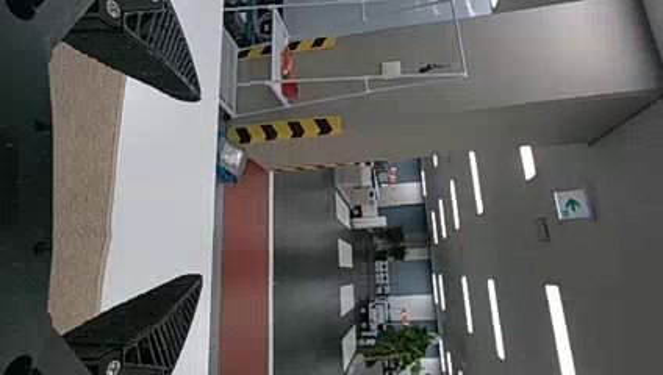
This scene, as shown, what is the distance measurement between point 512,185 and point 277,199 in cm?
313.8

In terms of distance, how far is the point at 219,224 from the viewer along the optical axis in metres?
2.27

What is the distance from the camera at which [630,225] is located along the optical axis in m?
2.31

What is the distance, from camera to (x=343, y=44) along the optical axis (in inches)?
92.86

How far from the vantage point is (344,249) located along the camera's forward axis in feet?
24.39

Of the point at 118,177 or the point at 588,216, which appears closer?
the point at 118,177

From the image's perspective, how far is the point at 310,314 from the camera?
4.29 meters

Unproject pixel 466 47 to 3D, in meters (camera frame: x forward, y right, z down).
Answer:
(2.178, 0.839, -0.894)

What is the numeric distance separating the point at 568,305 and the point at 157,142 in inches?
155.91

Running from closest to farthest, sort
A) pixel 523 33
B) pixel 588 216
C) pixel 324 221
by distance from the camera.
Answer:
1. pixel 523 33
2. pixel 588 216
3. pixel 324 221

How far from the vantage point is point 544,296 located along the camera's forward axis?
3.76 meters

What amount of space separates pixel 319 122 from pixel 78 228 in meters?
1.99

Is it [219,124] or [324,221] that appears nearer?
[219,124]

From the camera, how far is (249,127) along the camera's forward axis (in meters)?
2.32

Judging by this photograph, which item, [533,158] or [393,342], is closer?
[533,158]

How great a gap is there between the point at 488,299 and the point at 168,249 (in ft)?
22.22

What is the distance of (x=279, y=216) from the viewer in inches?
136.35

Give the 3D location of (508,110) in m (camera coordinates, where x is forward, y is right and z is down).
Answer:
(2.096, 1.070, -0.472)

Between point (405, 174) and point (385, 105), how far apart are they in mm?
12705

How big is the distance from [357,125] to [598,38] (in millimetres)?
1545

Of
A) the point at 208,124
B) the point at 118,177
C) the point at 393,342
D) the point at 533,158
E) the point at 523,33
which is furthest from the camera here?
the point at 393,342

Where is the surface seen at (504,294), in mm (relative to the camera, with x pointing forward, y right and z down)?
(5284, 2625, 1701)

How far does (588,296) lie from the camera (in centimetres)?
290.2
